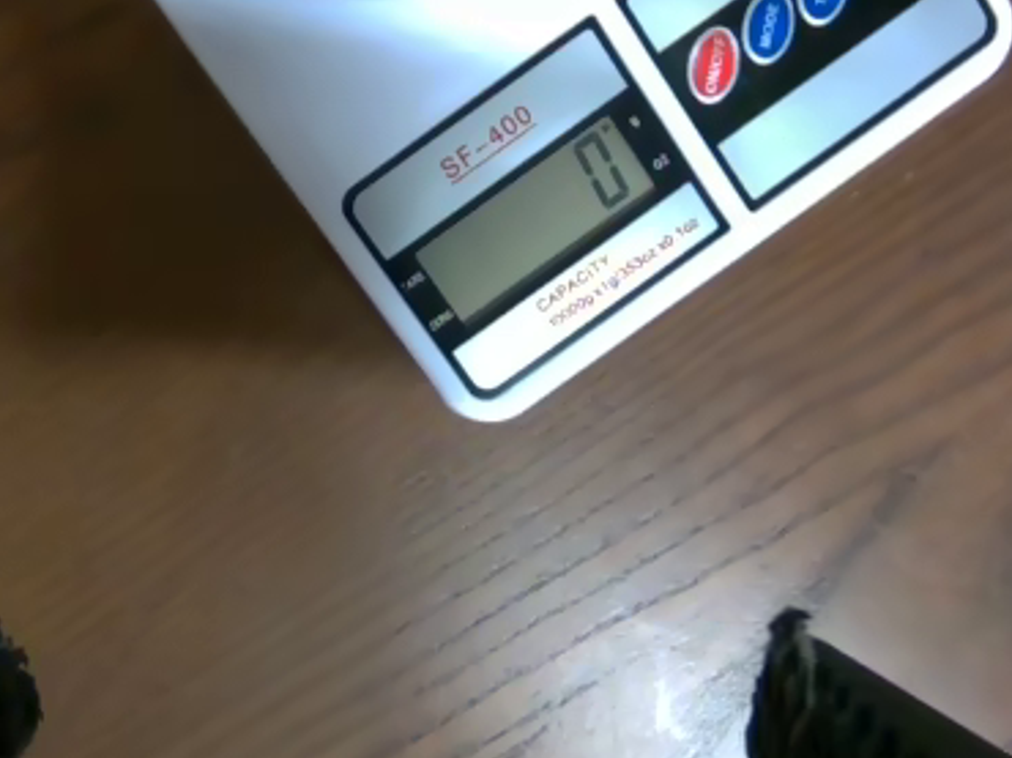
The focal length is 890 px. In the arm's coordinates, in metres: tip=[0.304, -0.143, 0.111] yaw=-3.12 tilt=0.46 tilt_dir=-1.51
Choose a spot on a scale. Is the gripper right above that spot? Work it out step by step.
Scale: at (611, 179)
Spot straight below the gripper: (403, 511)
Gap right in the image ≈ 0.046 m
Gap up in the image ≈ 0.076 m
Image right, in the arm's axes = (cos(yaw), sin(yaw)) = (cos(-3.12), sin(-3.12)) = (-1.000, -0.022)
Image up, in the arm's axes = (-sin(yaw), cos(yaw)) = (0.022, -1.000)
Move = gap right * image right + gap up * image up = 0.046 * (-1.000, -0.022) + 0.076 * (0.022, -1.000) = (-0.044, -0.077) m
Target = tip + move = (0.304, -0.143) + (-0.044, -0.077) = (0.260, -0.220) m
Distance to move = sqrt((-0.044)^2 + (-0.077)^2) = 0.089 m
Lined up (within 0.02 m)? 0.089 >= 0.02, so no
